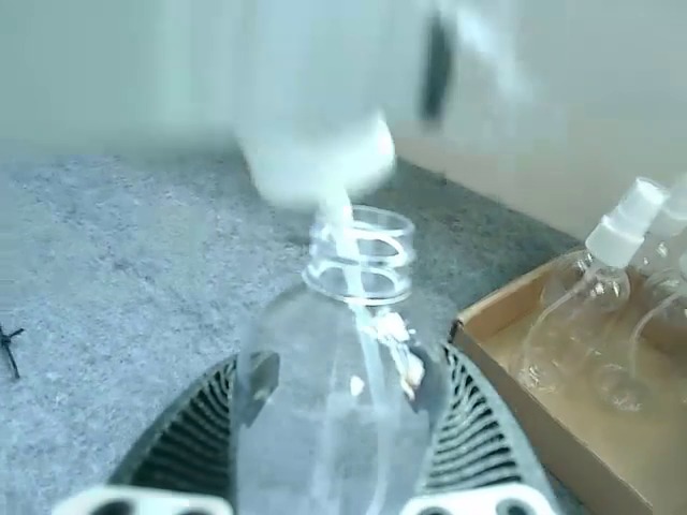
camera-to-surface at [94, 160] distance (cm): 47.1
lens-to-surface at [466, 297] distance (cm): 37.9
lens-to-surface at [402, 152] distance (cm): 53.4
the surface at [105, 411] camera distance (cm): 27.5
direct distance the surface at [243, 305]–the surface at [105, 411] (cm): 10.8
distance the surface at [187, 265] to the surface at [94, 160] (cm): 18.8
